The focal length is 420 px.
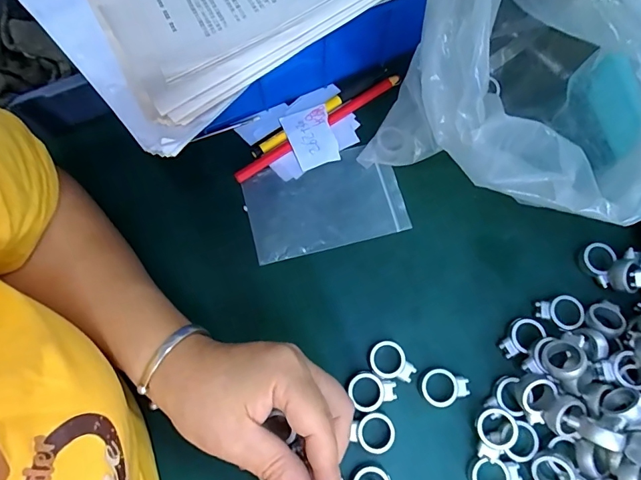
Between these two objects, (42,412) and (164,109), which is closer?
(42,412)

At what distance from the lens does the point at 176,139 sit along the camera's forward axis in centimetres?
25.5

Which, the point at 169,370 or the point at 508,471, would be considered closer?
the point at 169,370

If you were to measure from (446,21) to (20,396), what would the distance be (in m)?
0.275

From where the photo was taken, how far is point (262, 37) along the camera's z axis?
25.4 cm

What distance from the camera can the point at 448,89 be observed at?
9.12 inches

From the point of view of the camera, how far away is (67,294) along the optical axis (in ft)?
0.838

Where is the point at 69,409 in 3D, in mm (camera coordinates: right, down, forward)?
(-115, 78, 196)

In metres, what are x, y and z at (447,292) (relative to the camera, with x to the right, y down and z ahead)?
(0.097, 0.040, 0.324)

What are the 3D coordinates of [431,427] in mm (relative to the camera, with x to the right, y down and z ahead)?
(78, 132, 299)

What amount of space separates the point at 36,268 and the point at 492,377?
1.023 feet

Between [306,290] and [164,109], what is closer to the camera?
[164,109]

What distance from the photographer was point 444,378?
0.993ft

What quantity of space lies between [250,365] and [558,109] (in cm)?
28.6

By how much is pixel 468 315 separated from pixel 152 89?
0.881 ft

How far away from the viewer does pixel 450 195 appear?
346 mm

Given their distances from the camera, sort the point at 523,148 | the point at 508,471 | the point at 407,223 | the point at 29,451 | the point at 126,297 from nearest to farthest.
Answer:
the point at 29,451 < the point at 523,148 < the point at 126,297 < the point at 508,471 < the point at 407,223

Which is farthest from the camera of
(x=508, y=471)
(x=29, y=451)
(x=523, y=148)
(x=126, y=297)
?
(x=508, y=471)

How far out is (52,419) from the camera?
18.8 centimetres

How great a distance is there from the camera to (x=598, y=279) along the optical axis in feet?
1.061

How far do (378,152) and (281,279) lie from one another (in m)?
0.132

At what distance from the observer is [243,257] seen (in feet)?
1.100

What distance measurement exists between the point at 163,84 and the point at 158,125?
24 millimetres
